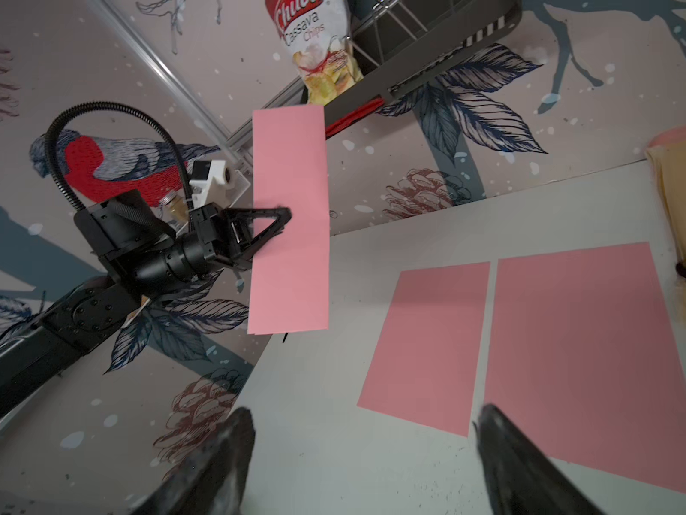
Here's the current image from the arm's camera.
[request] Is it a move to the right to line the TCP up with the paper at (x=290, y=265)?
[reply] No
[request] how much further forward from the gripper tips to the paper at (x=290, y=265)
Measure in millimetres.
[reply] 250 millimetres
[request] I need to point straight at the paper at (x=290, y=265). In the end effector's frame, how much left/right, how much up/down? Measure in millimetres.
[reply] 91 millimetres left and 83 millimetres down
